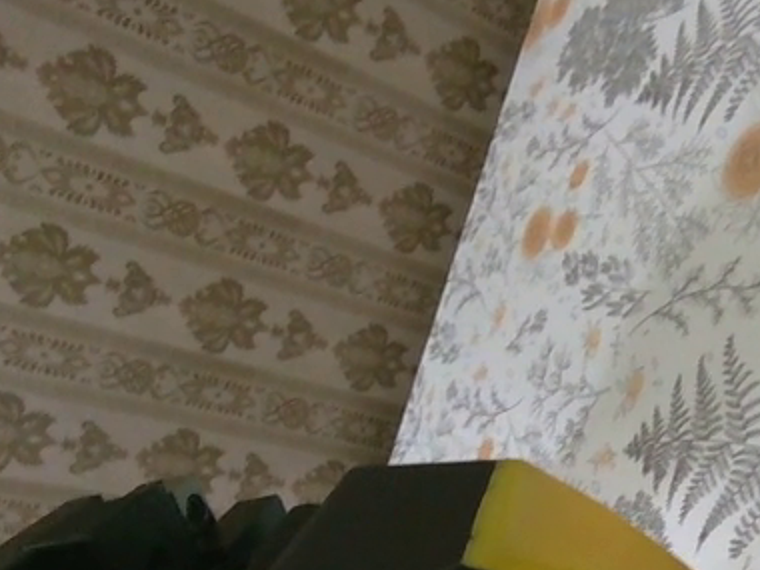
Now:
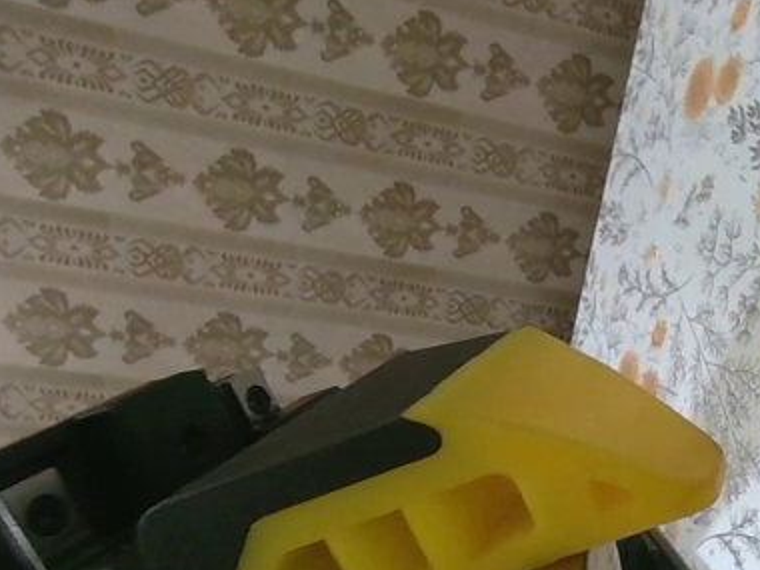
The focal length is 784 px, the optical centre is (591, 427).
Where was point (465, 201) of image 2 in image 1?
[294, 304]
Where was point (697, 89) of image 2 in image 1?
[534, 232]
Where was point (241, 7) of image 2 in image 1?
[76, 86]
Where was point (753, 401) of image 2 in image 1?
hidden
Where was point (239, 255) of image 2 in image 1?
[33, 332]
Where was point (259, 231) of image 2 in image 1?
[61, 310]
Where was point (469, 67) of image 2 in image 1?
[313, 179]
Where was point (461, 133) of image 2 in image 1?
[298, 239]
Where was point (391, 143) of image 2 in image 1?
[223, 239]
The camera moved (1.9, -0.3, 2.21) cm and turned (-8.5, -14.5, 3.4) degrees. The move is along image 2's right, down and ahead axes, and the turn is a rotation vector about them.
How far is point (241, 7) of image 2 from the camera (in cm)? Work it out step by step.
Match in image 1: (76, 86)
Lens distortion: too large to triangulate
Estimated depth ≈ 61.1 cm
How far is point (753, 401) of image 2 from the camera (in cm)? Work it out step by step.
Match in image 1: hidden, so can't triangulate
Estimated depth ≈ 41.7 cm
